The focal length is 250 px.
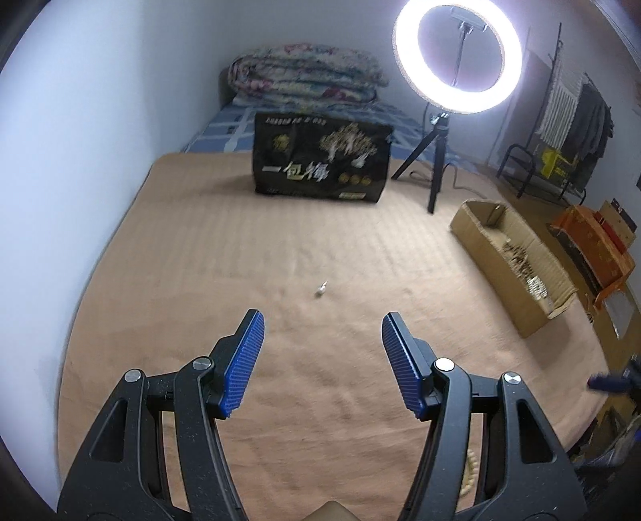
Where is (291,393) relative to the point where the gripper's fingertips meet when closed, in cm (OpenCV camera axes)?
(-2.9, 10.0, 7.9)

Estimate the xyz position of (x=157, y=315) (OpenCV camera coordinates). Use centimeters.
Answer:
(-19.3, 7.3, 23.8)

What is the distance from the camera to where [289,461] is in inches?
6.35

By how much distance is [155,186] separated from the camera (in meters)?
0.407

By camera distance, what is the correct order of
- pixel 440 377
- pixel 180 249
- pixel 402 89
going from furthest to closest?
1. pixel 402 89
2. pixel 180 249
3. pixel 440 377

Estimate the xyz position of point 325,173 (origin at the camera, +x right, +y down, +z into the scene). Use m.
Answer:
(0.006, -0.137, 0.411)

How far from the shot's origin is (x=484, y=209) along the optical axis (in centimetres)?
41.9

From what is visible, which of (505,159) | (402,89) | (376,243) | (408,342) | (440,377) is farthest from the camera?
(505,159)

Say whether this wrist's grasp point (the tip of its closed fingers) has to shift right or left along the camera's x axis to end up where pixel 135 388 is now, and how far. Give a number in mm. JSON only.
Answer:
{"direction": "left", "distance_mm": 61}

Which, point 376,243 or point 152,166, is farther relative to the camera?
point 152,166

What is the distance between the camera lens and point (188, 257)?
0.998 feet

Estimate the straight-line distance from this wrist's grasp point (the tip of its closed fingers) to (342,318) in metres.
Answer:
0.152

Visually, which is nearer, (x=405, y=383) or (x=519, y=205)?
(x=405, y=383)

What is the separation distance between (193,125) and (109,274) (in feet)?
2.024

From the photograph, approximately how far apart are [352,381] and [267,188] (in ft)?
1.116

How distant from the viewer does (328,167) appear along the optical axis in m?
0.406

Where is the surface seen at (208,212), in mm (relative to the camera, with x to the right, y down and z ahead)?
(-186, -67, 375)

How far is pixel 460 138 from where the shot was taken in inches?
65.62

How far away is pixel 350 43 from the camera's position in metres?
1.106

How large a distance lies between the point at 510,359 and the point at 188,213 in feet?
1.779

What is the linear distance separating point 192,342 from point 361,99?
1202mm

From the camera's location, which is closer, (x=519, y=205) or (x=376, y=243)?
(x=376, y=243)

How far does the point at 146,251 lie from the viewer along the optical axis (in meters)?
0.298

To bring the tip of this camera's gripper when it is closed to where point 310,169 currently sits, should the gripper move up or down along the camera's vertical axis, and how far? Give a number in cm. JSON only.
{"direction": "up", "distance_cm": 17.8}

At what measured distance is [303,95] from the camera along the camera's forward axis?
96.0 cm

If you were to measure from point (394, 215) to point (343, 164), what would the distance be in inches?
5.09

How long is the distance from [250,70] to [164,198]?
2.662 feet
